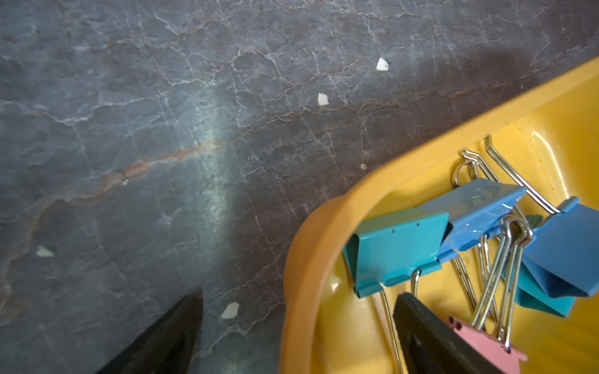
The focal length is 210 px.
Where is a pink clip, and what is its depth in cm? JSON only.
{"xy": [506, 360], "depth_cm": 10.7}
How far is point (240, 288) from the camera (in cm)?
10.4
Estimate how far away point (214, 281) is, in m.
0.102
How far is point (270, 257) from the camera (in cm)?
10.9
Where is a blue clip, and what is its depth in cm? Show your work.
Position in the image: (394, 243)
Edges: (347, 263), (443, 235)
Span in the image = √((443 − 347)² + (263 − 235)²) = 100 px
Actual span ≈ 5.1 cm
Depth = focal length × actual span / span in the image = 210 × 5.1 / 100 = 10.7 cm
